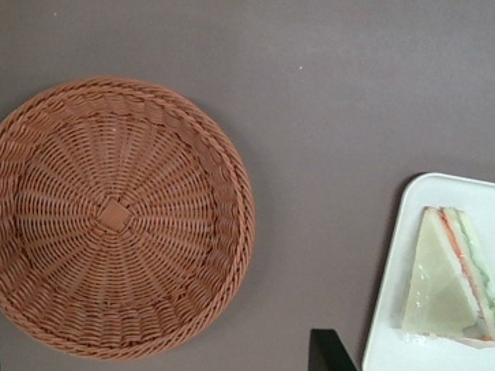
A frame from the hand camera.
[INFO] distance, fingertips to the basket at pixel (109, 217) (m): 0.416
